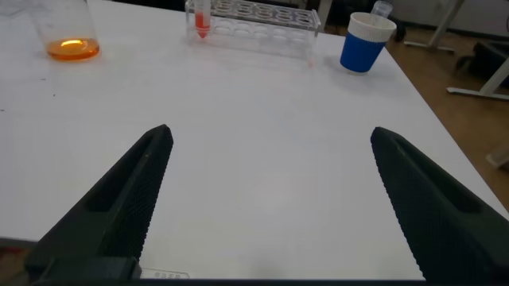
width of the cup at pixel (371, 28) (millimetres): 65
